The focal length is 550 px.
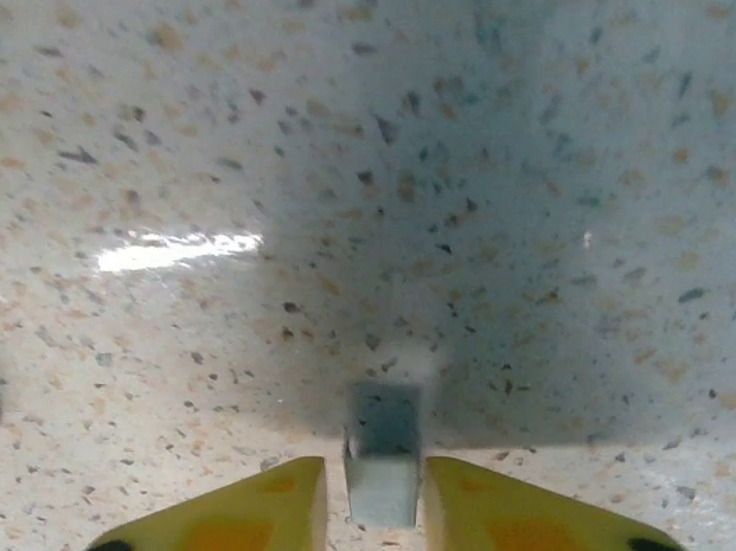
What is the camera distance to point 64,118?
2.97 inches

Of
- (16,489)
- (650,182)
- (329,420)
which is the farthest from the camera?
(16,489)

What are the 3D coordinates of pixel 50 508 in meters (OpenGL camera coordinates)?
(-0.073, -0.053, -0.123)

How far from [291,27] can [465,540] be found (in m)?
0.065

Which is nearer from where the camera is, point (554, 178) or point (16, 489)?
point (554, 178)

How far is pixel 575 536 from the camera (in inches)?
2.56

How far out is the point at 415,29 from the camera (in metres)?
0.065

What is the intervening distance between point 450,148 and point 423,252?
16mm

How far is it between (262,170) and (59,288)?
4.3 cm

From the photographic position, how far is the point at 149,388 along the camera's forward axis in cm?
10.0

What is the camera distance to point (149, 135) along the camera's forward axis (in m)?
0.076

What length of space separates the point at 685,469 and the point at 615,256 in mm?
47

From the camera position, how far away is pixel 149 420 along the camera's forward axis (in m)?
0.105

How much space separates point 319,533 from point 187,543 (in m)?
0.022

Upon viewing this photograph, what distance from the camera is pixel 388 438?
0.099 m

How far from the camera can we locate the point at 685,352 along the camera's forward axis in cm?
8.4

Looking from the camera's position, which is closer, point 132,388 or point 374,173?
point 374,173

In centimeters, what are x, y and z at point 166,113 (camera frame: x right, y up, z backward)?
(-2.7, 2.2, -7.4)

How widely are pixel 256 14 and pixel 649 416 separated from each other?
8.6cm

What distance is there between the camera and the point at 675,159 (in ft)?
0.228

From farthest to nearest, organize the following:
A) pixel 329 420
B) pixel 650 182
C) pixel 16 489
pixel 16 489 > pixel 329 420 > pixel 650 182

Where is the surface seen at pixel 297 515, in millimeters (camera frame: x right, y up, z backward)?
(-9, -31, -69)
